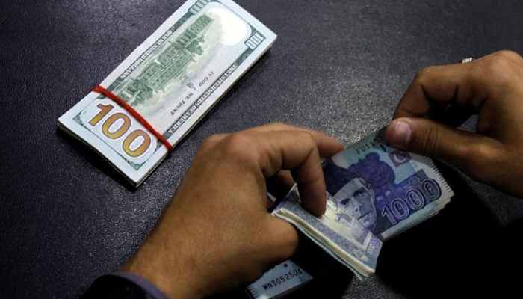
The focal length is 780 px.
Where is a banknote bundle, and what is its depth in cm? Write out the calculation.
Position in the image: (368, 200)
Edges: (304, 233), (435, 167)
Size in the image = sqrt((435 - 304)^2 + (233 - 167)^2) = 147 px
Real size ≈ 9.3 cm
Depth = focal length * real size / size in the image = 780 * 9.3 / 147 = 49.3 cm
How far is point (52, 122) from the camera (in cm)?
53.1
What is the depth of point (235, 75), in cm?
54.4
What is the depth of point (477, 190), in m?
0.52
